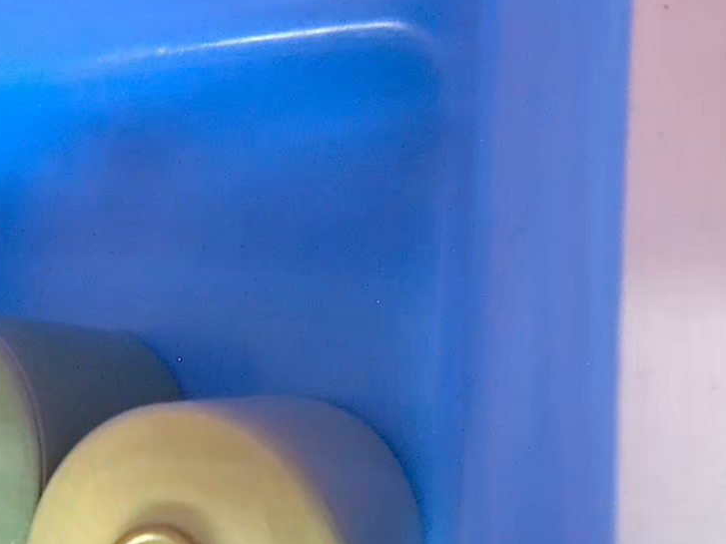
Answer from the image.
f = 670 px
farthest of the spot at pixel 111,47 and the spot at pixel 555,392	the spot at pixel 111,47
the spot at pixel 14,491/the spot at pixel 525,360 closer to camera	the spot at pixel 525,360
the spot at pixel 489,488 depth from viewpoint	8.6 centimeters
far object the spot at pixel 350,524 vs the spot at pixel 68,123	the spot at pixel 68,123
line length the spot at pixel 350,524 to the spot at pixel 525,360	6.4 centimeters
